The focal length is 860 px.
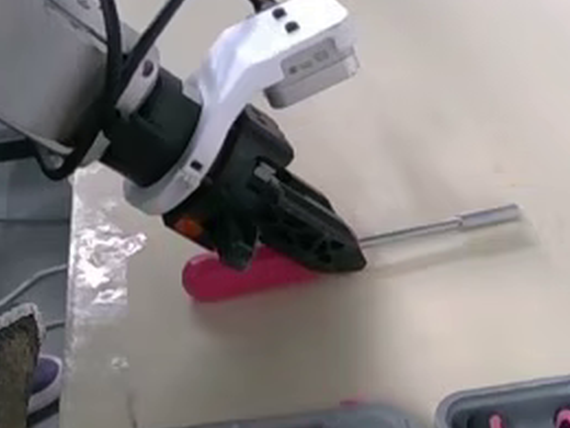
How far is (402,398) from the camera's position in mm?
351

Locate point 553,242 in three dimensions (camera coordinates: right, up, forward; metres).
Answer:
(0.133, -0.015, 0.433)

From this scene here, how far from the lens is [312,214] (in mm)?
398

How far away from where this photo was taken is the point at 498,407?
12.90 inches

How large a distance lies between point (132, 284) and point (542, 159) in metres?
0.241

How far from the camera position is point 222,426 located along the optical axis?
1.041ft

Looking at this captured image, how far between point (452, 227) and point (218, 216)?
0.130 m

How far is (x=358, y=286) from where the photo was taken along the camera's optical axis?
40.9cm

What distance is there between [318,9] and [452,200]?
0.145 meters

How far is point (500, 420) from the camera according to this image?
319 millimetres

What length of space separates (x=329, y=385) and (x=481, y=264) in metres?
0.109

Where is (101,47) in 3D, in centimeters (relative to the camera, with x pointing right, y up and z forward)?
(-7.3, 6.5, 34.3)

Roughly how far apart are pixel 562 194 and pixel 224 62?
0.677ft

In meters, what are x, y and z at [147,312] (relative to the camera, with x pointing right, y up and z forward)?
(-0.065, -0.047, 0.401)

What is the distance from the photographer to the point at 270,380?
14.26 inches

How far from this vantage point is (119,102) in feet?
1.128

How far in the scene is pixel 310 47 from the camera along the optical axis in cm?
36.0

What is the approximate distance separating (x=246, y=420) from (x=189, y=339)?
0.076 metres
